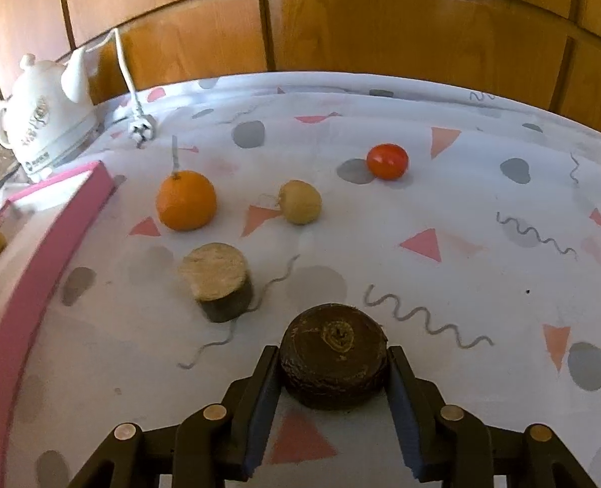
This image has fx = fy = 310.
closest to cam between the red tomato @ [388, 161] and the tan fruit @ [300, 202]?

The tan fruit

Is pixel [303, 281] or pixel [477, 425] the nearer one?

Pixel [477, 425]

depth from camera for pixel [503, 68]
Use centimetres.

27.9 centimeters

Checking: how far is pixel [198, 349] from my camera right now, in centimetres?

13.3 centimeters

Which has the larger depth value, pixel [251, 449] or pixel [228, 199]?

Pixel [228, 199]

